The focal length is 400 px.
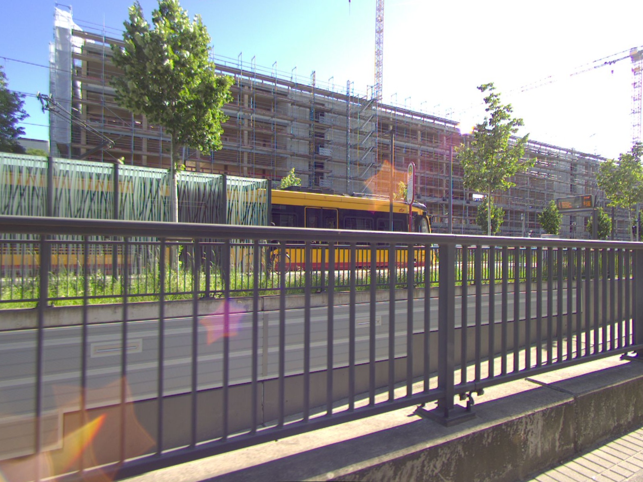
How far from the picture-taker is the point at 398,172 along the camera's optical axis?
5978 cm

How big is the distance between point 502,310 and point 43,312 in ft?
35.6

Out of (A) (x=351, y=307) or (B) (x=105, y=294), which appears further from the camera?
(A) (x=351, y=307)

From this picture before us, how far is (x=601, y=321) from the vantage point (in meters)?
3.21

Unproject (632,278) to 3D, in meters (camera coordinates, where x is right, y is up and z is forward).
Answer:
(2.76, -0.32, 3.49)

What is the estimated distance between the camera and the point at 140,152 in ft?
134

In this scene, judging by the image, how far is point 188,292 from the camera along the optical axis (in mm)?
7533

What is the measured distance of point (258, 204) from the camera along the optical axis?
1041 centimetres

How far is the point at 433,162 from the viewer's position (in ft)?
231

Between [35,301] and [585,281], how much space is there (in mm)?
7743

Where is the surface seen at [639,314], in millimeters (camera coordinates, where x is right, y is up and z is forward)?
(2846, -635, 3510)

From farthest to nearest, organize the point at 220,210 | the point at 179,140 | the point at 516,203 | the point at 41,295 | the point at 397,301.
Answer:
1. the point at 516,203
2. the point at 220,210
3. the point at 397,301
4. the point at 179,140
5. the point at 41,295

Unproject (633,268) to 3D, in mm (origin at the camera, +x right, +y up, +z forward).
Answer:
(2769, -238, 3488)

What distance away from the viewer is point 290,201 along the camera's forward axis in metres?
15.0

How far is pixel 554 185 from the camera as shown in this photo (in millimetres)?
77499

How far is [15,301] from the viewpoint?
656 centimetres

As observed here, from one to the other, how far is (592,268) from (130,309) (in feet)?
20.8

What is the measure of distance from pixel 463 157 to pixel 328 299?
25.5 ft

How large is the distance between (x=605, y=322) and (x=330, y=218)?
1566cm

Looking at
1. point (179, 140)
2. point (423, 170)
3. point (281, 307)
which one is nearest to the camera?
point (281, 307)

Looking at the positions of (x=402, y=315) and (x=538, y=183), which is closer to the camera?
(x=402, y=315)

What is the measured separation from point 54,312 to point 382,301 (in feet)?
20.6

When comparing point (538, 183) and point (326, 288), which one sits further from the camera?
point (538, 183)
